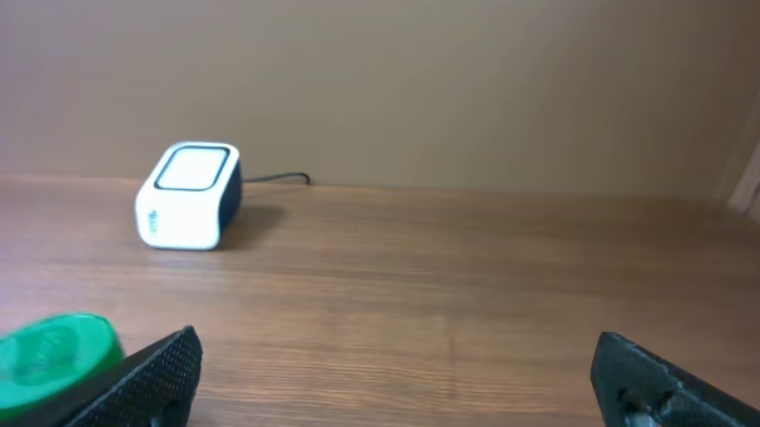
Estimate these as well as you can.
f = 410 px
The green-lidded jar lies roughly 22.1 cm from the fingertips.
